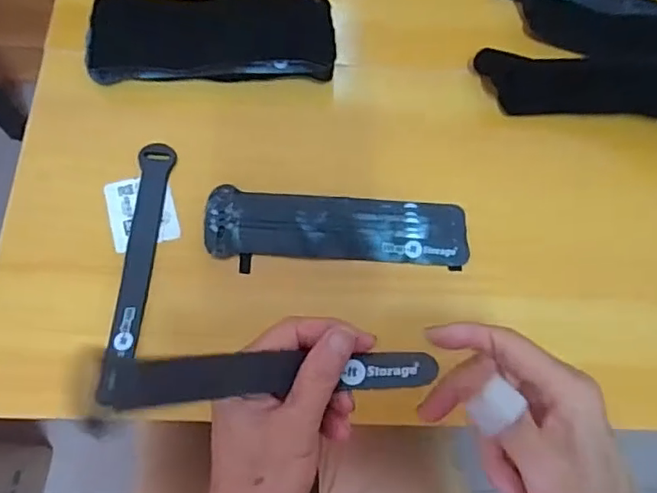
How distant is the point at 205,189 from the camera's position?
449mm

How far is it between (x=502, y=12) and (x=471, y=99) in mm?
110

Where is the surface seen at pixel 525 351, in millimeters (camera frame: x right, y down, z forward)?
(97, 52, 280)

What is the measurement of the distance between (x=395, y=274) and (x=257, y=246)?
11.5cm

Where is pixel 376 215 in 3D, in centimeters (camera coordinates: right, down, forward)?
(3.8, -2.4, 44.9)

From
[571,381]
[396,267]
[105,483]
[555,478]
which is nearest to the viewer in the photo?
[555,478]

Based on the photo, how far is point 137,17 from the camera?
48.5 centimetres

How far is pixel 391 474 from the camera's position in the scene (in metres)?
0.476

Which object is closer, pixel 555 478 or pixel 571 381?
pixel 555 478

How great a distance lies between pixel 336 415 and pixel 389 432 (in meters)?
0.215

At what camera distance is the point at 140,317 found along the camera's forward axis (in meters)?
0.412

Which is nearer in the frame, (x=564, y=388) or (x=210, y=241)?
(x=564, y=388)

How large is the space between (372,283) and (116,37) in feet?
0.973

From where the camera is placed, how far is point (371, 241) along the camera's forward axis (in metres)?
0.443

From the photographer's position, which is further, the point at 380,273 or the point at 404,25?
the point at 404,25

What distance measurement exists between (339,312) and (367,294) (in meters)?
0.030

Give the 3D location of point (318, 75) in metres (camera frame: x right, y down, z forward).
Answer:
(-0.008, -0.147, 0.484)

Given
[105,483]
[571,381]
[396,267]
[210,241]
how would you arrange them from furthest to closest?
[105,483], [396,267], [210,241], [571,381]

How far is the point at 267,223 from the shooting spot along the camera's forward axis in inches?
17.36

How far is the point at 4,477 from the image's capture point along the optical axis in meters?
0.709

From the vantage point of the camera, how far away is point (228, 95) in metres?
0.481

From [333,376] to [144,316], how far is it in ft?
0.622

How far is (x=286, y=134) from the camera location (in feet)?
1.558
